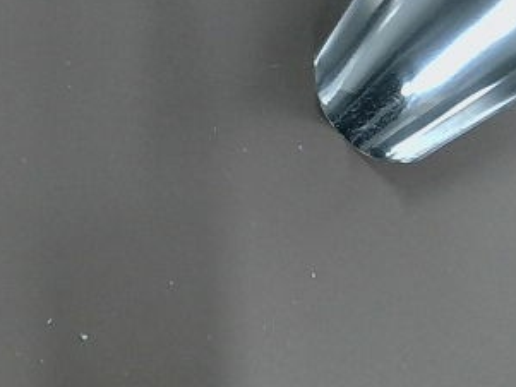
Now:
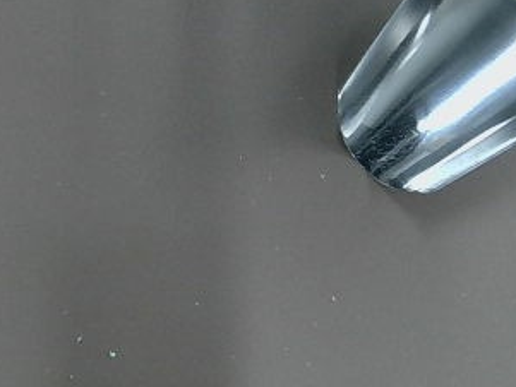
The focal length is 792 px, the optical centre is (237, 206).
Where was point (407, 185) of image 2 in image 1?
[389, 154]
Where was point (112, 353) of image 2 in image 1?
[84, 336]
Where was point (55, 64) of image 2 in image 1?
[18, 33]
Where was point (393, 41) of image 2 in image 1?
[373, 1]
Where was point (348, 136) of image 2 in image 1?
[327, 102]
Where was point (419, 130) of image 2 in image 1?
[402, 95]
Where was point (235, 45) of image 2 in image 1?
[207, 9]
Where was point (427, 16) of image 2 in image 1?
out of view
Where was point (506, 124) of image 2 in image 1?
[494, 86]
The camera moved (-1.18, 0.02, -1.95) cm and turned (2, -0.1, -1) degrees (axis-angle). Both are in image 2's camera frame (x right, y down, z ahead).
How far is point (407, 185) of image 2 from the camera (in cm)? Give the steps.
Same point in image 1: (389, 154)
Lens distortion: small
With the camera's turn undone = (389, 154) rotated by (-2, 0.1, 1) degrees = (391, 184)
Shift in x = 391 - 407 = -16 px
Pixels from centre = 391 - 237 = 154 px
Depth = (focal length * move right - pixels from centre * move ahead) / shift = (792 * (-1.18) - 154 * (-1.95)) / (-16) = (-934.56 - (-300.3)) / (-16) = -634.26 / (-16) = 39.6 cm
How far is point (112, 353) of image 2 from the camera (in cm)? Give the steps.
Same point in image 1: (84, 336)
Lens distortion: small
With the camera's turn undone = (84, 336) rotated by (-2, 0.1, 1) degrees = (82, 362)
Shift in x = 82 - 112 = -30 px
Pixels from centre = 82 - 237 = -155 px
Depth = (focal length * move right - pixels from centre * move ahead) / shift = (792 * (-1.18) - (-155) * (-1.95)) / (-30) = (-934.56 - 302.25) / (-30) = -1236.81 / (-30) = 41.2 cm
